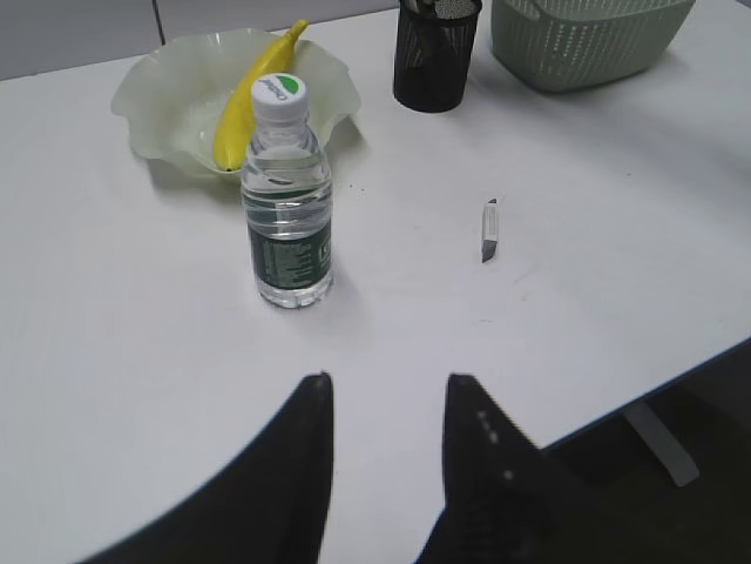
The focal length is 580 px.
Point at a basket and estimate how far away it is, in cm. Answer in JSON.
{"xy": [561, 46], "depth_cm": 58.8}
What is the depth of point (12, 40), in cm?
57.8
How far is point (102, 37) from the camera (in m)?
0.616
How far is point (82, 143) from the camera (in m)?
0.544
